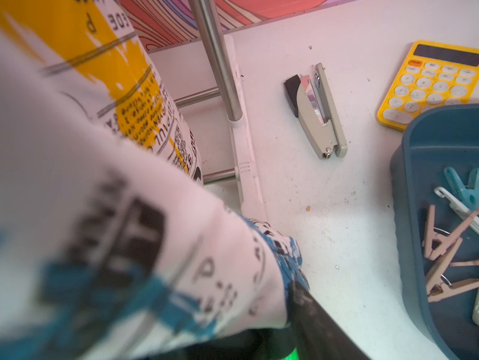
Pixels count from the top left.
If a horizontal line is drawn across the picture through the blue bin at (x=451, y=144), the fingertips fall below it.
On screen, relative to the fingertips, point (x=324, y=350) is lower.
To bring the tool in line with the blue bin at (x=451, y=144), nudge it right.
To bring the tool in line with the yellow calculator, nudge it right.
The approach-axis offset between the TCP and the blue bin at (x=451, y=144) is 195 millimetres.
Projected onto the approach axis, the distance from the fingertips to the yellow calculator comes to 261 millimetres.
